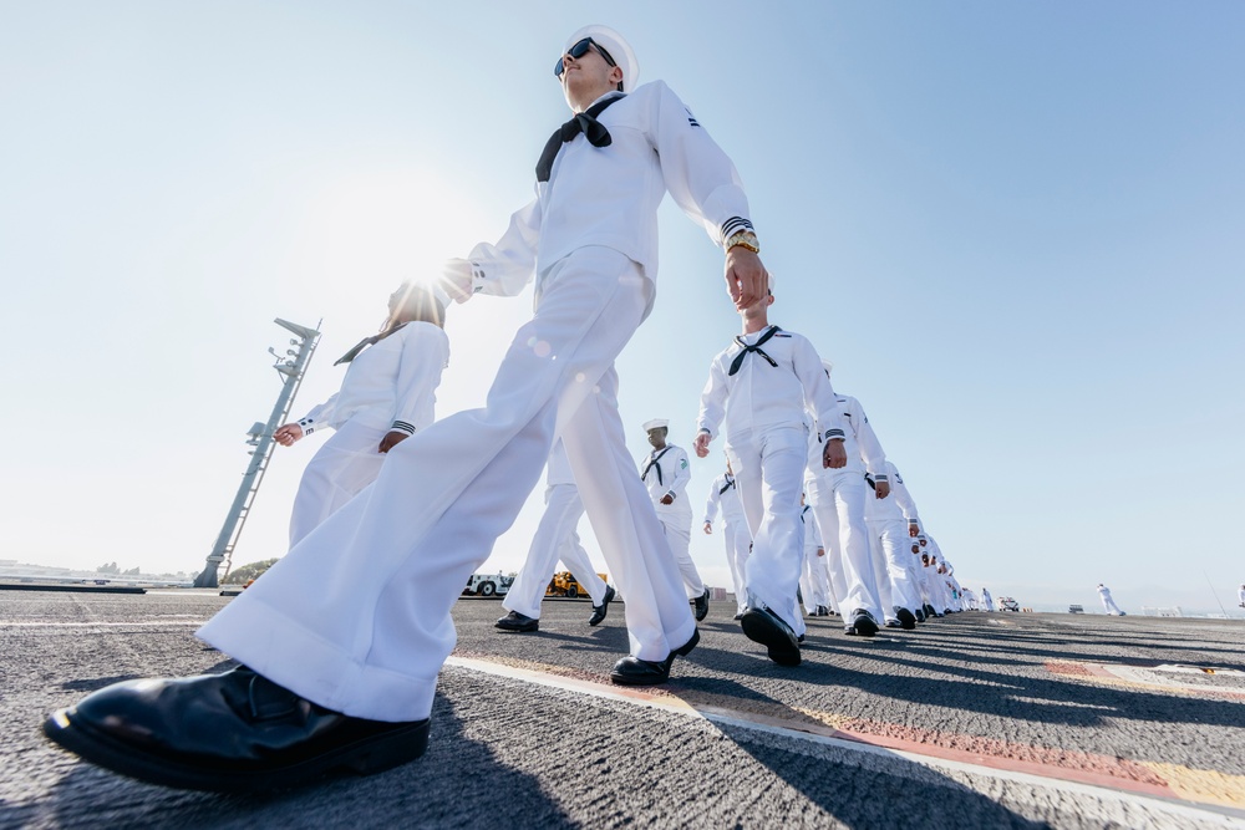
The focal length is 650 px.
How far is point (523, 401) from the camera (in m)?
0.86
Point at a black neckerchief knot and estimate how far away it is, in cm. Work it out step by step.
Position in the image: (573, 131)
Edge pixels: (537, 168), (625, 96)
Apparent size = √((625 − 537)² + (168 − 96)²) = 114 px
Real size ≈ 20.7 cm
Distance = focal length × real size / apparent size = 650 × 20.7 / 114 = 118.0 cm
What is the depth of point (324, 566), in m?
0.69
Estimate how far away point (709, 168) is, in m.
1.14
